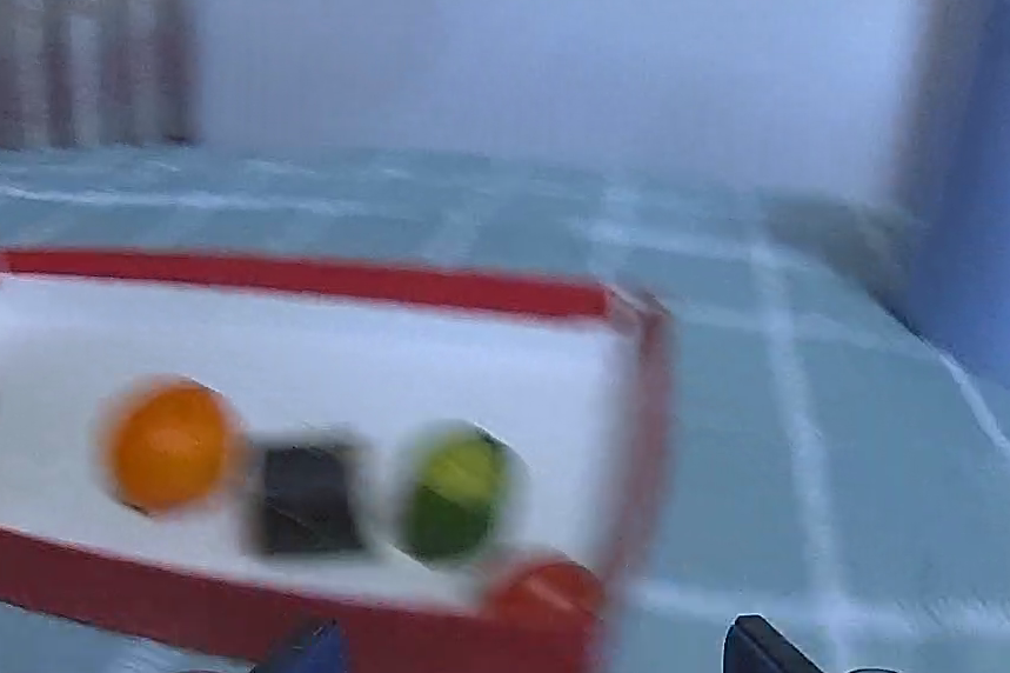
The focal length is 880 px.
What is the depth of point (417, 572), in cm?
24.1
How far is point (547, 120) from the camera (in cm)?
112.4
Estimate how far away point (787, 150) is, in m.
1.02
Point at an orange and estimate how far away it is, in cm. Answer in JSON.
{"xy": [178, 442], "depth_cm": 24.4}
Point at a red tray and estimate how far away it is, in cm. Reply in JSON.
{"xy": [562, 368], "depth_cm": 34.5}
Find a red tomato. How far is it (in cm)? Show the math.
Location: (549, 586)
Opposite edges: (492, 591), (602, 591)
Size in the image = 602 - 492 = 110 px
Real size ≈ 2.7 cm
Distance = focal length · real size / size in the image = 880 · 2.7 / 110 = 21.6 cm
